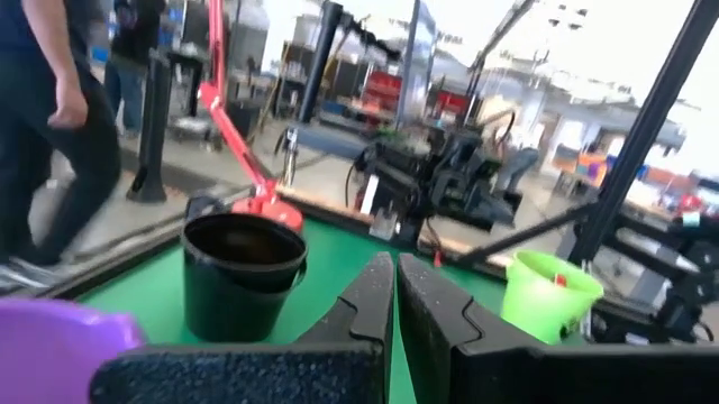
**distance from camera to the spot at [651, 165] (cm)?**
226.3

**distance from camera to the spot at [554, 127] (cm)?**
418.2

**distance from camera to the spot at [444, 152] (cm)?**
71.3

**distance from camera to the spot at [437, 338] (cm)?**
6.7

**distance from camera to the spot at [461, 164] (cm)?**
69.0

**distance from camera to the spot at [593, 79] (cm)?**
400.0

